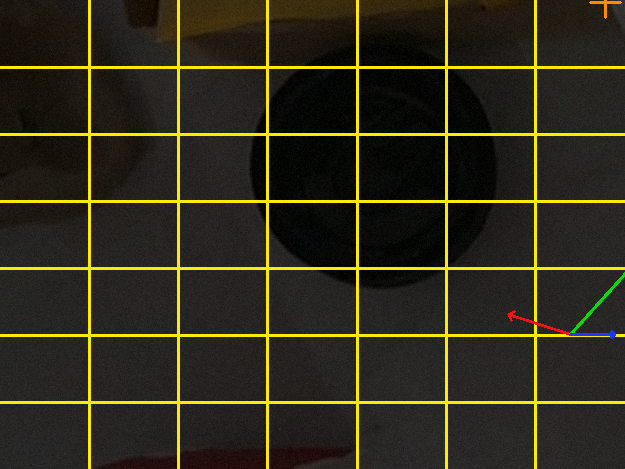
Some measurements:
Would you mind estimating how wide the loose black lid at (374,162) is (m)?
roughly 0.092 meters

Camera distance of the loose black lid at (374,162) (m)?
roughly 0.385 meters

